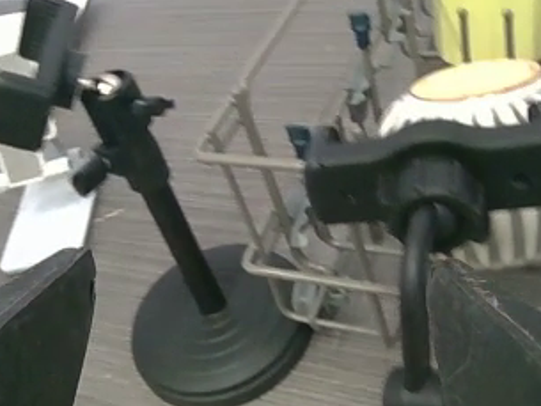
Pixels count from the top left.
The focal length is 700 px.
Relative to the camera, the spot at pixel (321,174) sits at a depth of 21 cm.
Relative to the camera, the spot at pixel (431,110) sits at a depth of 30 cm.
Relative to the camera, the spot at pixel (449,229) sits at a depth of 19 cm.
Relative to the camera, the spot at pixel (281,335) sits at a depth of 39 cm.
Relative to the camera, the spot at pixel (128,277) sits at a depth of 47 cm.
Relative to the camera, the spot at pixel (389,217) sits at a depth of 20 cm.
